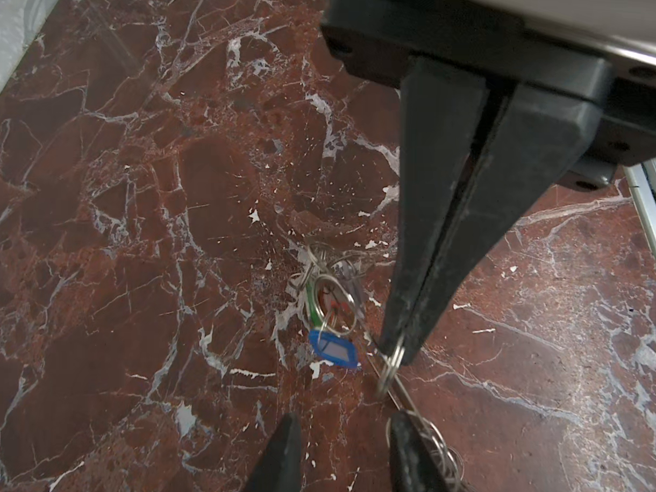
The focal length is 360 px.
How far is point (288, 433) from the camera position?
0.285 feet

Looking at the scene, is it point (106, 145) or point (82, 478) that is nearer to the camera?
point (82, 478)

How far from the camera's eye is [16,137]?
0.452m

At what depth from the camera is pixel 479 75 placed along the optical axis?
0.084 metres

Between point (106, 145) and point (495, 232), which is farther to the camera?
point (106, 145)

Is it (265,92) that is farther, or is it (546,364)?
(265,92)

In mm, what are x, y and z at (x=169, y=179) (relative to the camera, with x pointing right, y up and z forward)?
(-159, 64, 374)

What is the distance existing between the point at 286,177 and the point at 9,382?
0.912ft

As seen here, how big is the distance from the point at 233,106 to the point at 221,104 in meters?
0.016

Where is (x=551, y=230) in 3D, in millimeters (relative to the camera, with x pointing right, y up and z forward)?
(172, 11, 269)

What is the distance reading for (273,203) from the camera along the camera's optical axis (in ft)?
1.097

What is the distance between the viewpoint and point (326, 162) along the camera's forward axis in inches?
13.40

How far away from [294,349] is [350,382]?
1.88 inches

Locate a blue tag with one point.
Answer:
(333, 353)

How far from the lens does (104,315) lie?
0.324m

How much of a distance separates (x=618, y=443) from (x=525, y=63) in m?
0.236

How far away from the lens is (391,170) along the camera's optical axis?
1.054 ft

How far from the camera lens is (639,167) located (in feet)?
0.898
